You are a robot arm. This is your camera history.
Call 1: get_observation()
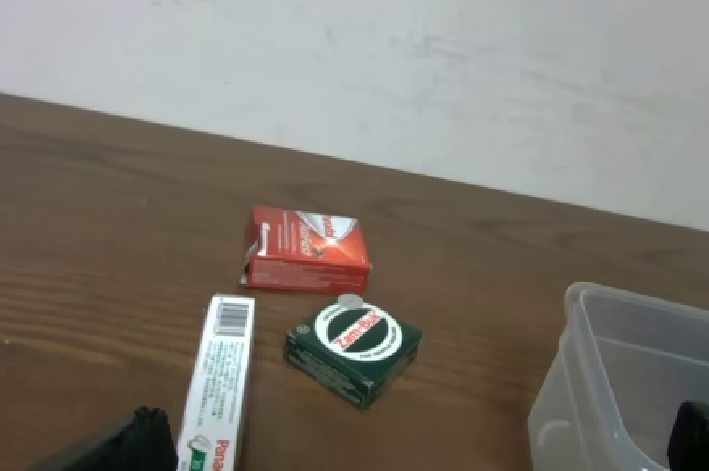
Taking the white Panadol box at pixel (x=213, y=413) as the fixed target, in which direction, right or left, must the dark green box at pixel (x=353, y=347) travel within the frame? left
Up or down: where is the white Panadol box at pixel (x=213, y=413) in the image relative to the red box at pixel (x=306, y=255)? down
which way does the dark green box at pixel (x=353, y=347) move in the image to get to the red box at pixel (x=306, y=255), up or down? up
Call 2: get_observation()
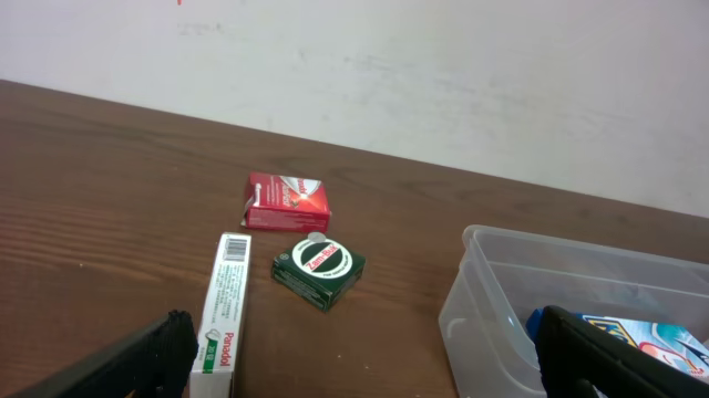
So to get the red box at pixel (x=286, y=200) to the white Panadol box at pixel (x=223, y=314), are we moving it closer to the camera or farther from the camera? closer
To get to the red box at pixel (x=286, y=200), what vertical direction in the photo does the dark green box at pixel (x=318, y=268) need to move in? up
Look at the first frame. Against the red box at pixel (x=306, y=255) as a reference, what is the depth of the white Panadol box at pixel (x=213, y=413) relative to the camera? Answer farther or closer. closer
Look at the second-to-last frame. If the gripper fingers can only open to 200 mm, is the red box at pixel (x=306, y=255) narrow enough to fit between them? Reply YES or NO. YES
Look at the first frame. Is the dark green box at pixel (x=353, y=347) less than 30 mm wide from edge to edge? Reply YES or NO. NO
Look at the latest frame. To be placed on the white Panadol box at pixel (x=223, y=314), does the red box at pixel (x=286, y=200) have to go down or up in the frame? down
